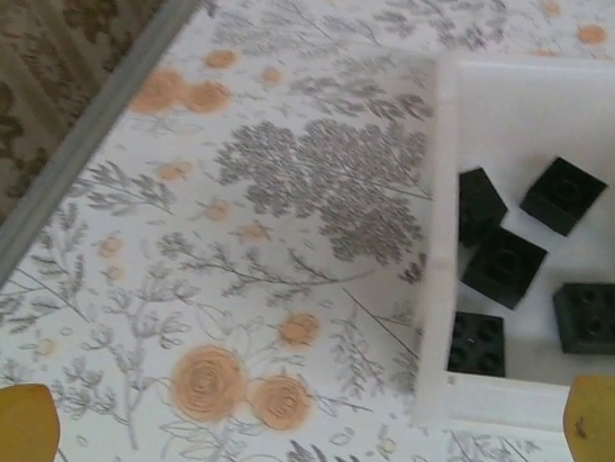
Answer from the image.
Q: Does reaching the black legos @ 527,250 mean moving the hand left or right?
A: right
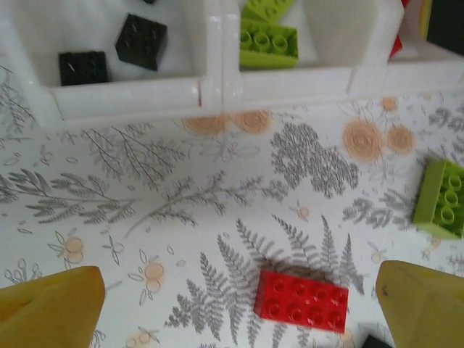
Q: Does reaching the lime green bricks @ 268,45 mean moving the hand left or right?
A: right
